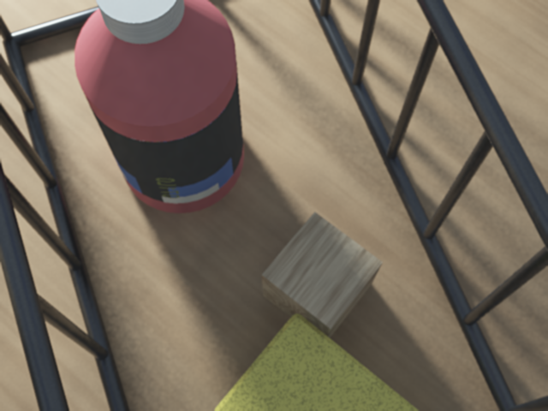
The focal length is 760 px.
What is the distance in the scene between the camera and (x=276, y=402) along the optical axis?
32.3cm

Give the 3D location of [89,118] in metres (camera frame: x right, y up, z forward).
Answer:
(-0.099, 0.046, 0.404)

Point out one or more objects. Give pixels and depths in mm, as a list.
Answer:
- cube (319, 275): 335 mm

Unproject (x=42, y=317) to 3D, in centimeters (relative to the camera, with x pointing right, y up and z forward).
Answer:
(-7.2, -3.5, 23.6)

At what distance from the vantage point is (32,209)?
11.48 inches

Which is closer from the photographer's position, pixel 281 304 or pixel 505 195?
pixel 281 304

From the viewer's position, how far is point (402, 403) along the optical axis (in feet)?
1.06

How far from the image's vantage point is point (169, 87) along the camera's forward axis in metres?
0.28

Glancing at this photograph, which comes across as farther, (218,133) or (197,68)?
(218,133)

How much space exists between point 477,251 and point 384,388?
9.5 centimetres

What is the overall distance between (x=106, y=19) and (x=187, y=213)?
0.464 feet

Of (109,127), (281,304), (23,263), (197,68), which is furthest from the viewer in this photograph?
(281,304)

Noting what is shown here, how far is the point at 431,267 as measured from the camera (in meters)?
0.38

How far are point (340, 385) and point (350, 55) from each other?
180 millimetres

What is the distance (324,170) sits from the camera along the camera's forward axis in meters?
0.39

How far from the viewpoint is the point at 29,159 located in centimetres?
34.6

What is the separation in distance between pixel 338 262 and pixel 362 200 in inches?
2.39

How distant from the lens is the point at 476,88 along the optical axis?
0.857 feet
